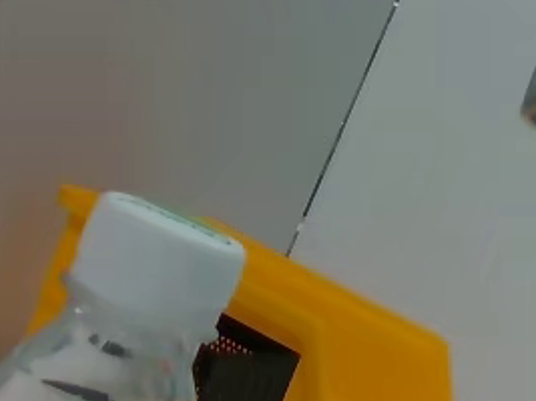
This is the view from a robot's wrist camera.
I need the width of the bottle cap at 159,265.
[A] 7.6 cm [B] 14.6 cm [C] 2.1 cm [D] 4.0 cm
C

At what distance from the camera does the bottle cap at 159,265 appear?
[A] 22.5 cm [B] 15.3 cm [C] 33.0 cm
A

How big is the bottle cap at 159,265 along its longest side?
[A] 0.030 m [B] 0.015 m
A

